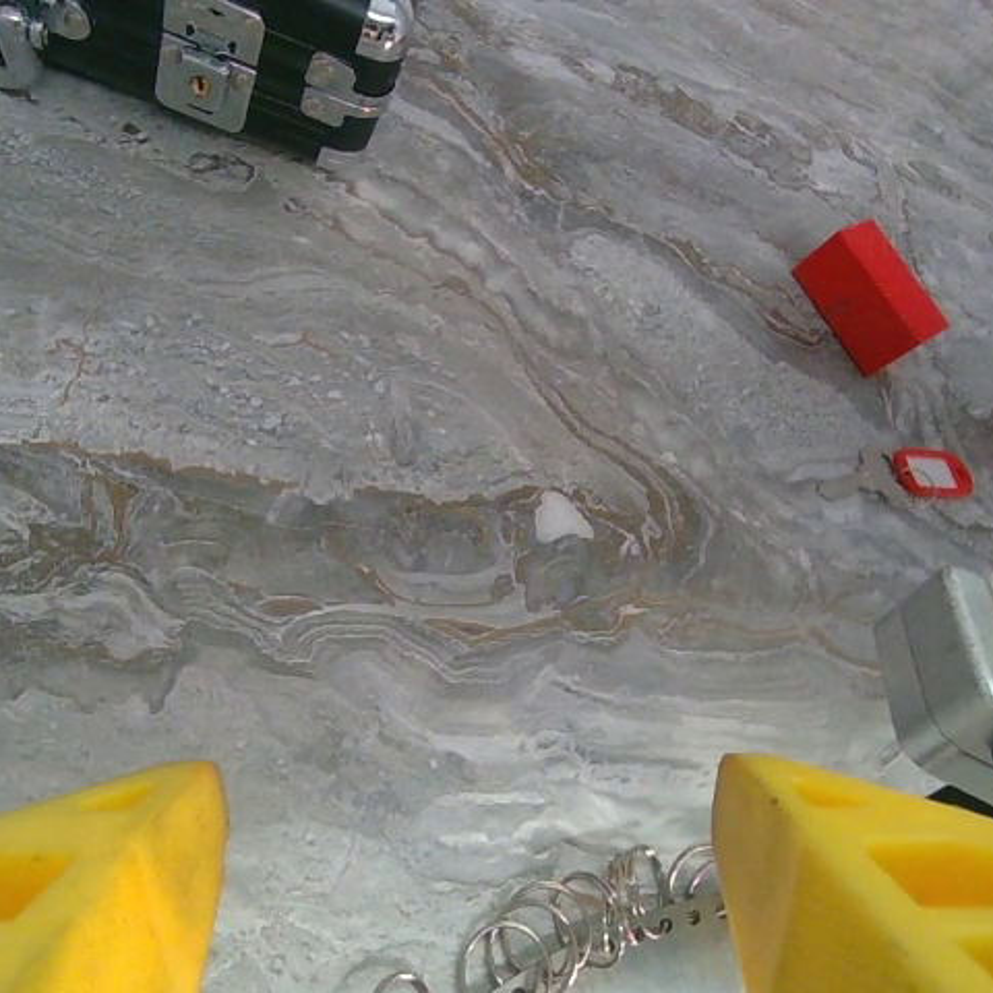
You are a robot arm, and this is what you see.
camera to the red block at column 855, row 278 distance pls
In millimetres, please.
348mm
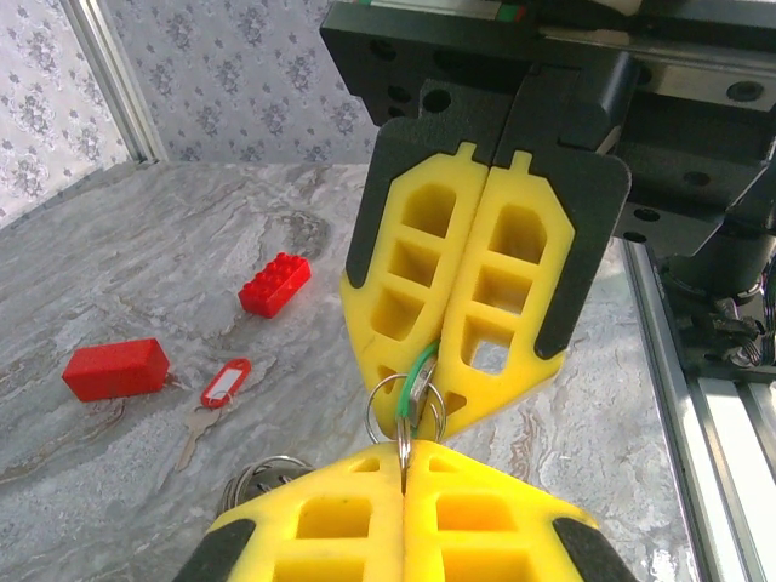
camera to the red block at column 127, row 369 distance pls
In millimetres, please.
335mm
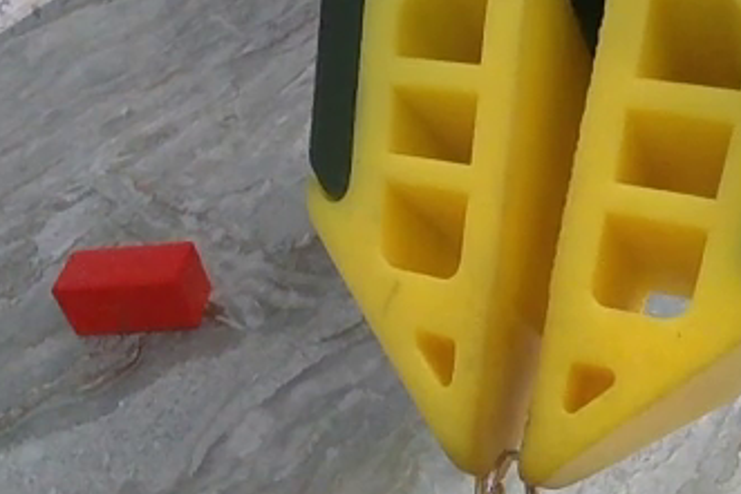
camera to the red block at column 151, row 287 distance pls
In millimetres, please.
387mm
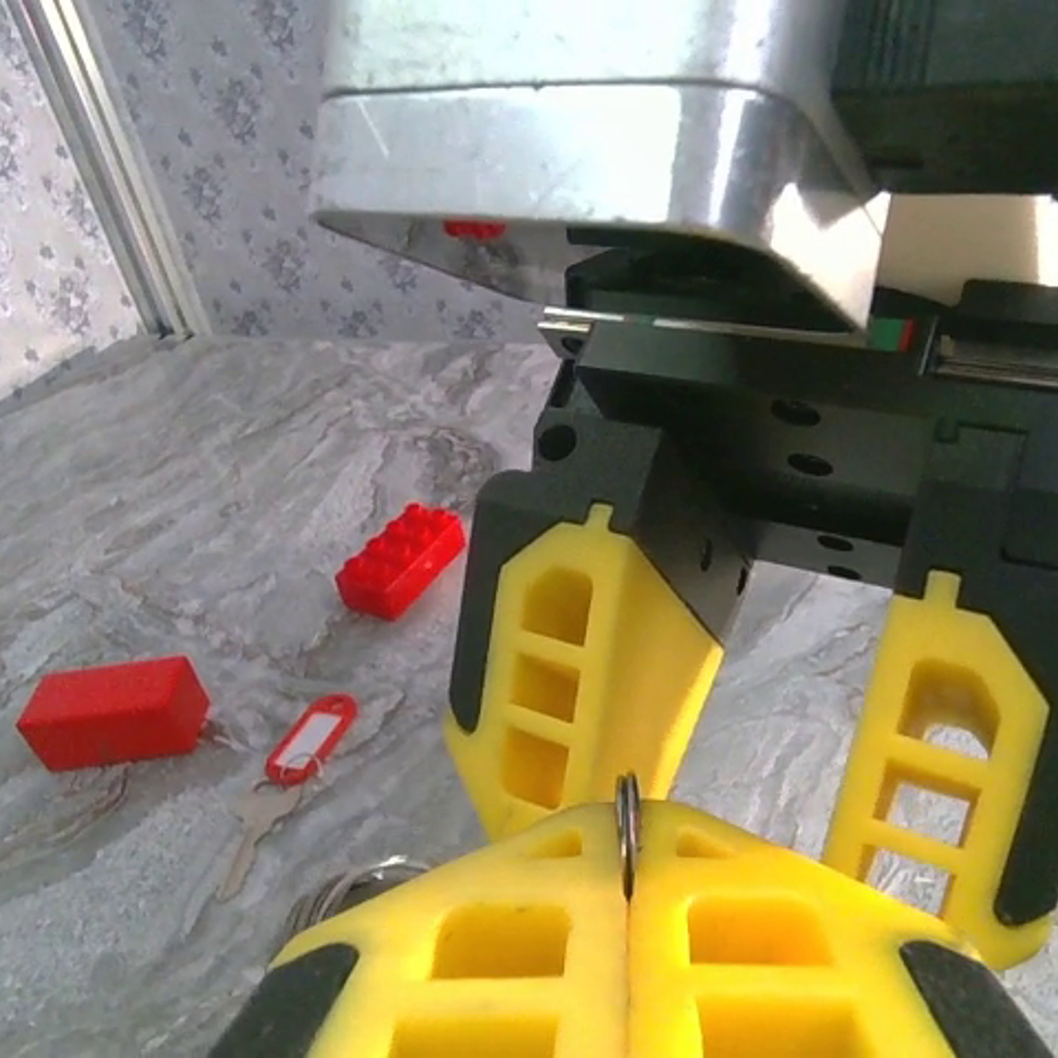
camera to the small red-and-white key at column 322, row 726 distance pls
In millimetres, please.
358mm
